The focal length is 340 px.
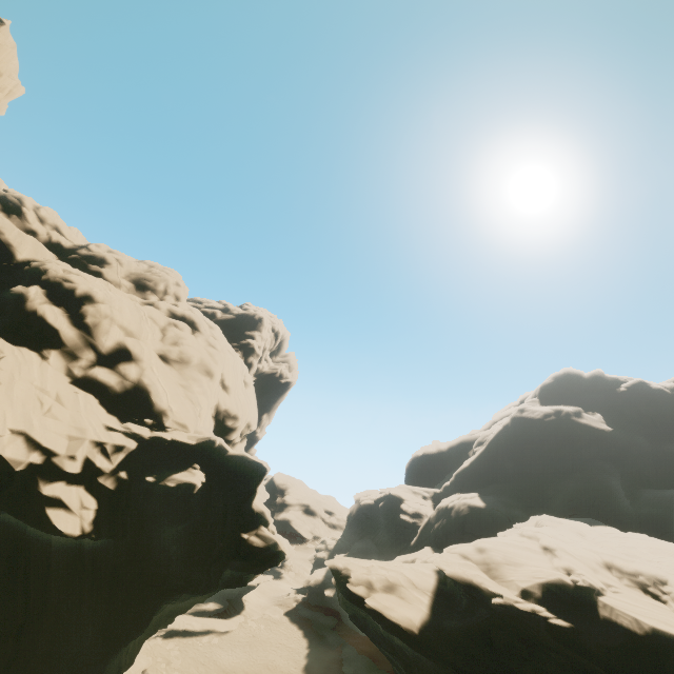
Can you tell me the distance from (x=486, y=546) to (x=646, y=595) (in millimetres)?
8917

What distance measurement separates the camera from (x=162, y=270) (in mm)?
42344

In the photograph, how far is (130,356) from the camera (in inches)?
952

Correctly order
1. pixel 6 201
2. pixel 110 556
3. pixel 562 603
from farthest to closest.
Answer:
pixel 6 201
pixel 562 603
pixel 110 556

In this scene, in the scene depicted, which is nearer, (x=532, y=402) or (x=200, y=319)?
(x=200, y=319)

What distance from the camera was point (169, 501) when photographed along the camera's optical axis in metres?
17.0

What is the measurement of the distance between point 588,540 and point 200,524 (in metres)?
31.1

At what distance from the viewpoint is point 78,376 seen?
68.5ft

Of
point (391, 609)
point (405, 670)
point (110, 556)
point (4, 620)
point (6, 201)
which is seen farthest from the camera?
point (6, 201)

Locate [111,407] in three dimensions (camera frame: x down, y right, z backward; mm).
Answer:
(4315, -13919, -20766)

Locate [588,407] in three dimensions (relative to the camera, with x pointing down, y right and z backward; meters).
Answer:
(12.27, 44.00, -59.03)

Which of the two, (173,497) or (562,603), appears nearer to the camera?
(173,497)

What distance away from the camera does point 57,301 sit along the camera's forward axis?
24.5m

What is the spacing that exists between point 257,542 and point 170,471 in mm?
6139

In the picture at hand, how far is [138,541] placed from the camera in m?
16.5

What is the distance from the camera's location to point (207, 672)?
35.3 metres

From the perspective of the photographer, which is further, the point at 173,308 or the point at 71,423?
the point at 173,308

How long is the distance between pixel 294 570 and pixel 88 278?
74102mm

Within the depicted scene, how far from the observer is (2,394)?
634 inches

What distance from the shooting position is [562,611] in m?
19.1

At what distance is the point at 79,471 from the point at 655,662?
2935 cm

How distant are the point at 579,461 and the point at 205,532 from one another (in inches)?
2173

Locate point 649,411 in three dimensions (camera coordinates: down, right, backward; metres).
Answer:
(12.82, 53.91, -58.19)
